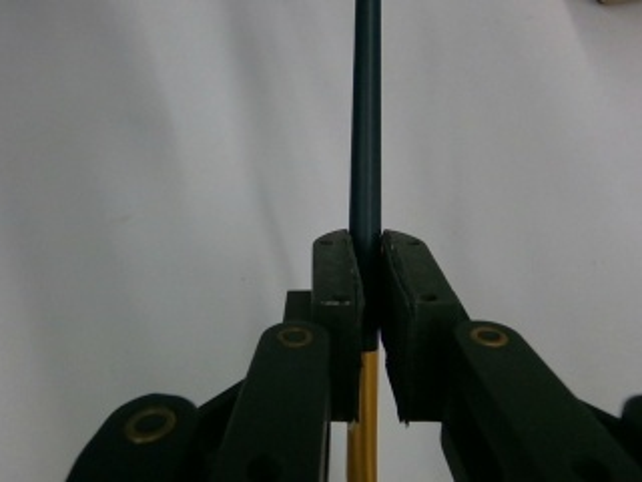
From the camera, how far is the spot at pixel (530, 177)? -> 20.0 centimetres
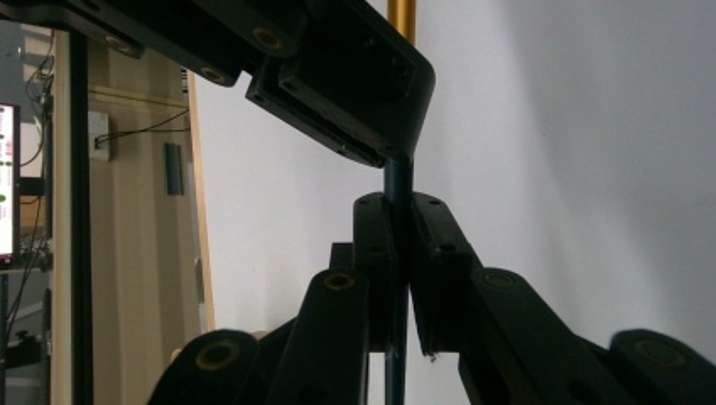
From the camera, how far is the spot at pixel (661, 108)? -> 11.5 centimetres
